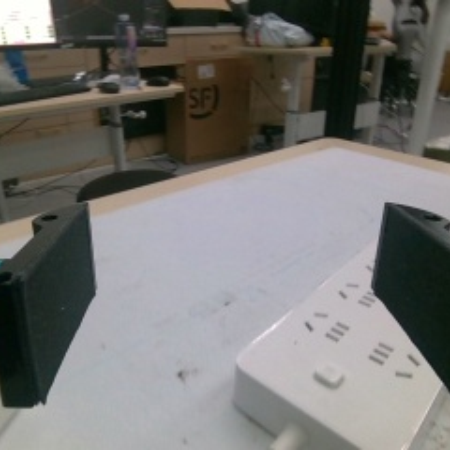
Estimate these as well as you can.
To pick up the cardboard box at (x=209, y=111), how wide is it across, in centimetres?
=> Approx. 56.4 centimetres.
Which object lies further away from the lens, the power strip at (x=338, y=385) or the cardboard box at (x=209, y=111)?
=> The cardboard box.
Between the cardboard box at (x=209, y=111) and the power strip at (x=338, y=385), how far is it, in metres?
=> Approx. 2.669 metres.
